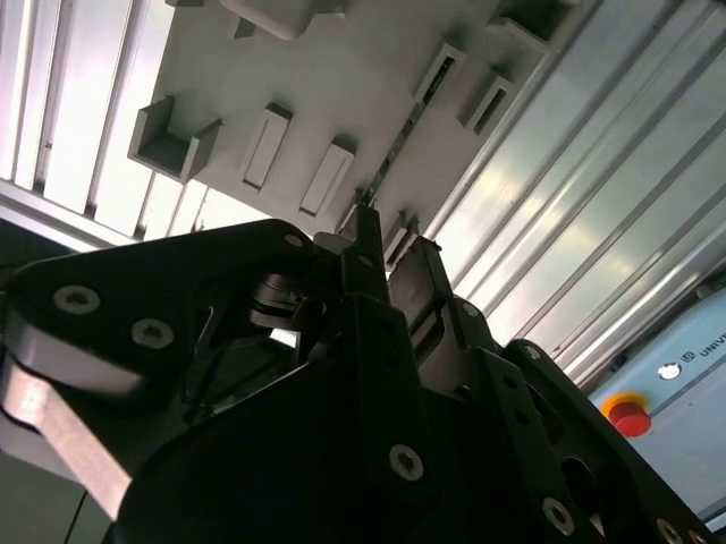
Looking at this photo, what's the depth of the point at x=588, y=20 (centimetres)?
Estimated at 26.3 centimetres.
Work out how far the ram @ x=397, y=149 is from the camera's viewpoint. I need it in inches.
11.8 inches from the camera.
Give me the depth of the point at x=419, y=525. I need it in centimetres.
The depth is 6.4 centimetres.
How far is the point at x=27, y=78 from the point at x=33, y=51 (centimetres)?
Roughly 2.0 centimetres.
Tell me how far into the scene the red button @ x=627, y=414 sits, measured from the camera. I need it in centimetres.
Estimated at 35.9 centimetres.
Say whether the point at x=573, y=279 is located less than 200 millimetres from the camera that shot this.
no
